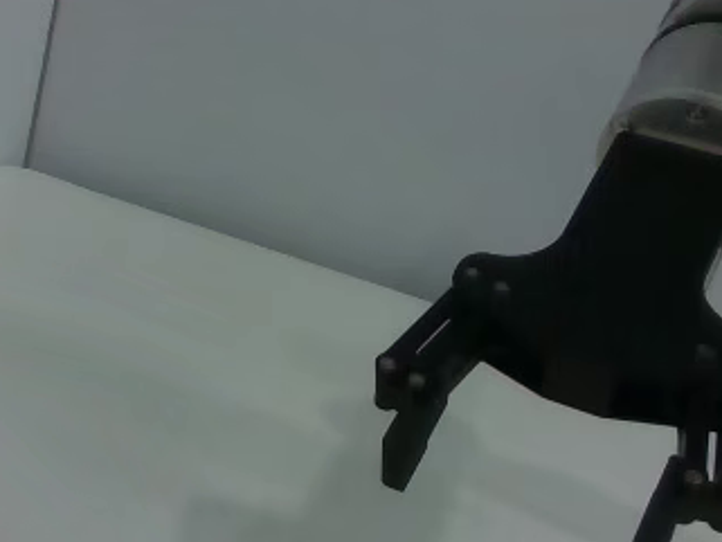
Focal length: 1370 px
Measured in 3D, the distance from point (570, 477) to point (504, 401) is 3.4 in.
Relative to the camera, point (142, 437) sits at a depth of 25.7 in.
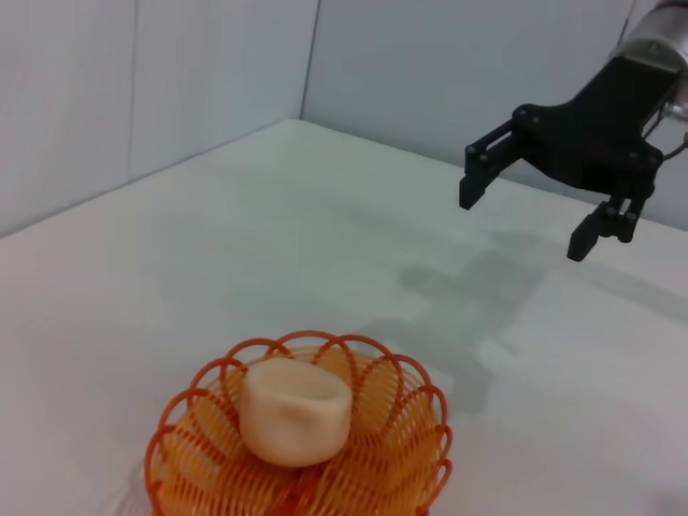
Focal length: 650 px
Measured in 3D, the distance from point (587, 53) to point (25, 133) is 26.4 in.
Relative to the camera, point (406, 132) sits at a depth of 38.3 in.
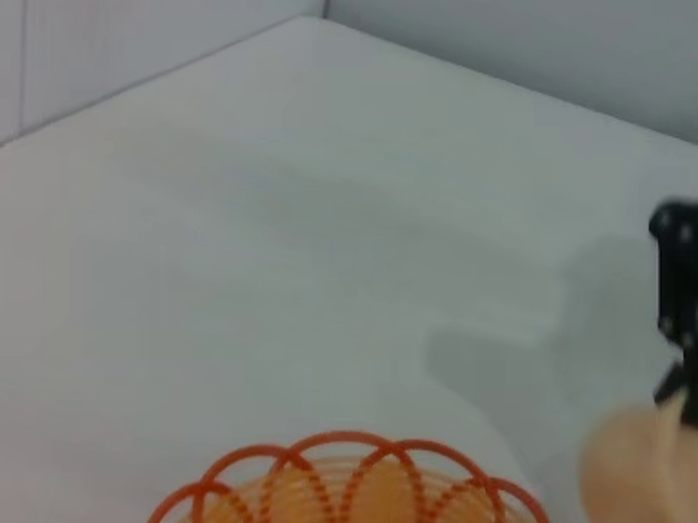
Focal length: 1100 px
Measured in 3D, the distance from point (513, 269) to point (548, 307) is 1.6 in.
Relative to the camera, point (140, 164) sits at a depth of 26.2 in.
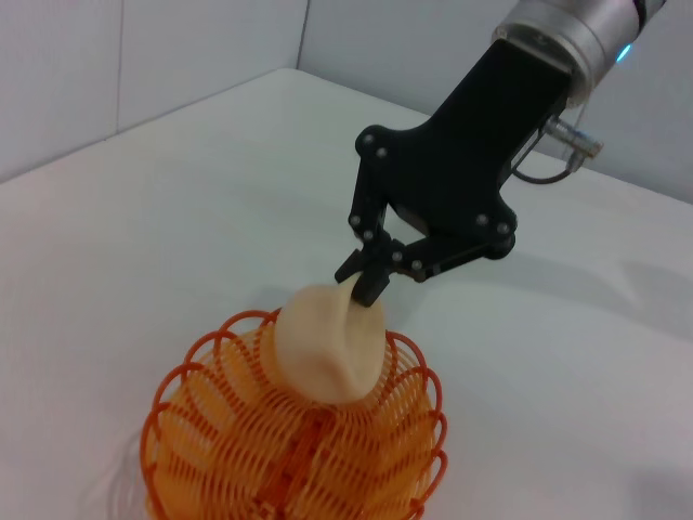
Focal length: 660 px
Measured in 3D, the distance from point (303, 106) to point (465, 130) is 22.3 in.
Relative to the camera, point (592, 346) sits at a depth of 21.1 in.
